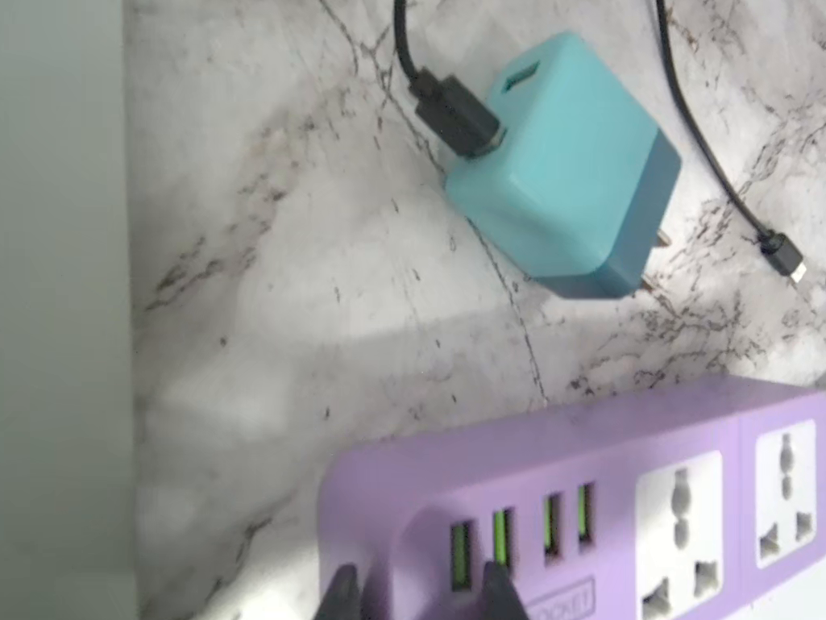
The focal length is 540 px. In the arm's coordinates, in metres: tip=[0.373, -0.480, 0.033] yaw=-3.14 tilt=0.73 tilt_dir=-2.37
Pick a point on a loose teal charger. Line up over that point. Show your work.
Loose teal charger: pixel (556, 169)
Spot straight below the gripper: (406, 590)
Gap right in the image ≈ 0.029 m
Gap up in the image ≈ 0.071 m
Image right, in the arm's axes = (cos(yaw), sin(yaw)) = (cos(-3.14), sin(-3.14)) = (-1.000, -0.002)
Image up, in the arm's axes = (-sin(yaw), cos(yaw)) = (0.002, -1.000)
Move = gap right × image right + gap up × image up = 0.029 × (-1.000, -0.002) + 0.071 × (0.002, -1.000) = (-0.029, -0.071) m
Target = tip + move = (0.373, -0.480) + (-0.029, -0.071) = (0.344, -0.551) m
Length of the move = √((-0.029)² + (-0.071)²) = 0.077 m
Already lined up (within 0.02 m)? 0.077 ≥ 0.02, so no
